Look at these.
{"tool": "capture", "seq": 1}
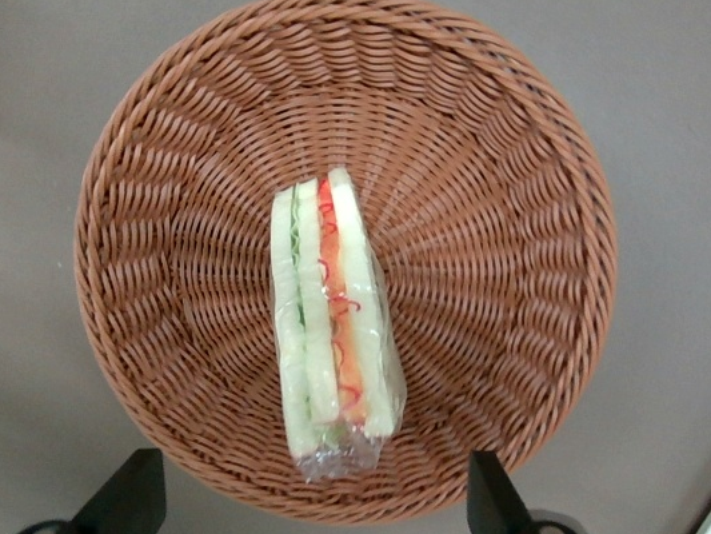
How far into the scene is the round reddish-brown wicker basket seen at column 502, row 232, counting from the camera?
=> Approx. 12.1 inches
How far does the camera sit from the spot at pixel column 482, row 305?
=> Approx. 12.4 inches
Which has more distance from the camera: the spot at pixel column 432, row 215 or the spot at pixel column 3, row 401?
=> The spot at pixel column 3, row 401
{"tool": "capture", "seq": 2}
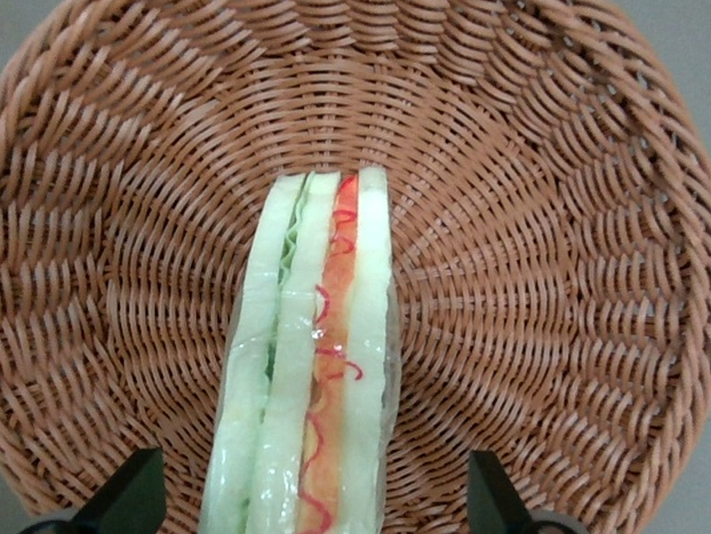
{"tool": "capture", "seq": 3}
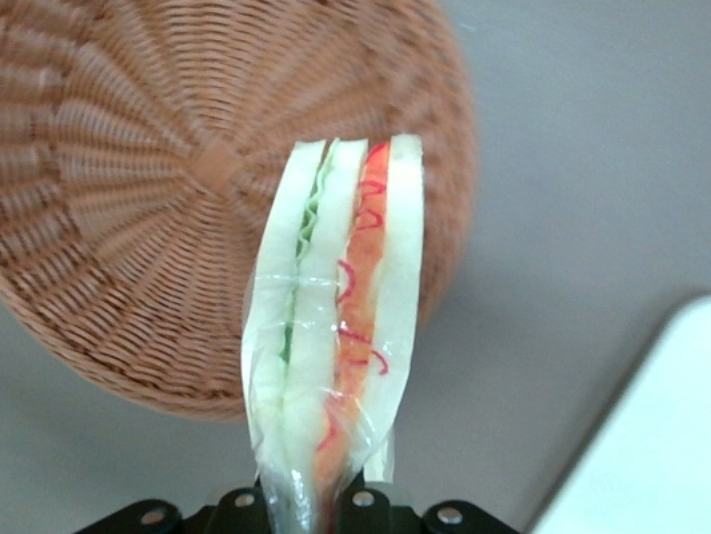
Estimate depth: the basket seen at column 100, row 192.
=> Approx. 13.0 inches
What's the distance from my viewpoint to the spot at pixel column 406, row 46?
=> Approx. 10.4 inches
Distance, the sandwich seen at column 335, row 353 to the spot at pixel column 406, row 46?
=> Approx. 7.2 inches
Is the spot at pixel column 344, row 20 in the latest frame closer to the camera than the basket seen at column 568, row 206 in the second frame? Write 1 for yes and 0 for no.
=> 0
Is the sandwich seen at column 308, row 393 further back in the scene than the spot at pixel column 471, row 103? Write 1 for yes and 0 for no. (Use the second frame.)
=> 0
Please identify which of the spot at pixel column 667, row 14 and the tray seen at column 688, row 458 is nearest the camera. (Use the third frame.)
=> The spot at pixel column 667, row 14
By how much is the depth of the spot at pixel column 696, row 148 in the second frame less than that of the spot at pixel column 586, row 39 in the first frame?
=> 4.8 inches
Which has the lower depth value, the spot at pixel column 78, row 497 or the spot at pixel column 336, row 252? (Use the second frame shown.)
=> The spot at pixel column 336, row 252
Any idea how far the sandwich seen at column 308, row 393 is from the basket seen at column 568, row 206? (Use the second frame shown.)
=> Approx. 5.7 inches
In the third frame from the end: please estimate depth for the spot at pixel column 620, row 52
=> Approx. 11.8 inches
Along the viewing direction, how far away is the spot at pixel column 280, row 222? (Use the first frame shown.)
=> Approx. 10.9 inches
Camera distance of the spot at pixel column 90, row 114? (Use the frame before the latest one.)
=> Approx. 8.1 inches
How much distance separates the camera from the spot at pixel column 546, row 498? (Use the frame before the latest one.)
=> Approx. 8.6 inches
